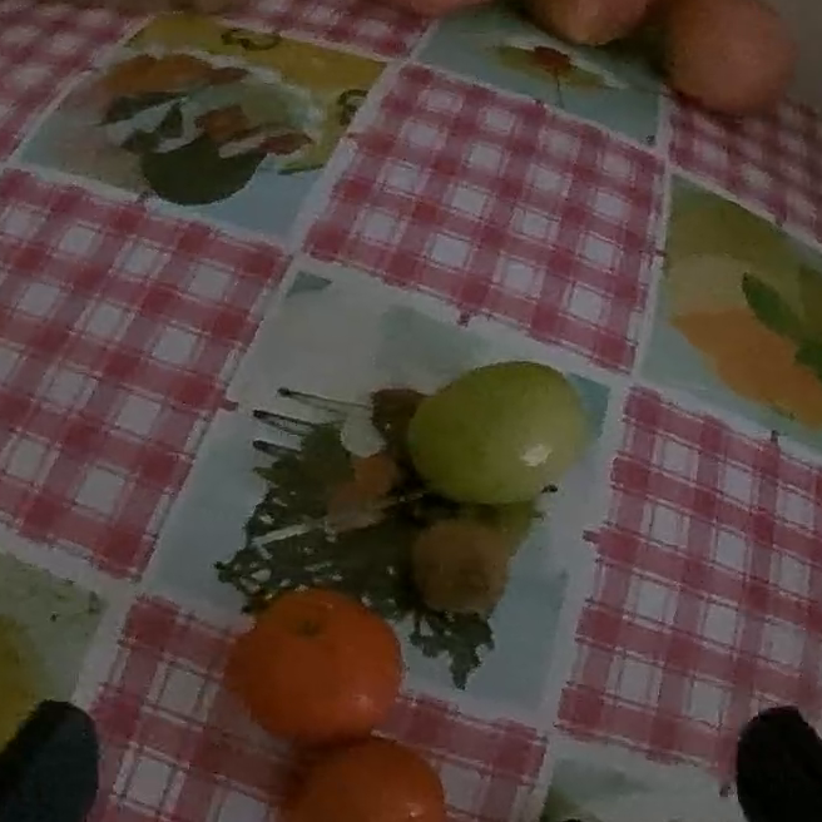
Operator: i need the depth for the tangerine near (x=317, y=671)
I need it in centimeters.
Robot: 17.4 cm
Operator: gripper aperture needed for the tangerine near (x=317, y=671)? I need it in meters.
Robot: 0.038 m
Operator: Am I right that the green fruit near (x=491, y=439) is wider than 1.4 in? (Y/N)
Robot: Y
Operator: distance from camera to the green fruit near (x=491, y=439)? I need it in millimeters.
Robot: 206 mm
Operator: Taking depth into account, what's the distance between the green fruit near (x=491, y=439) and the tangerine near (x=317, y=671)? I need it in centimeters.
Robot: 7.7 cm
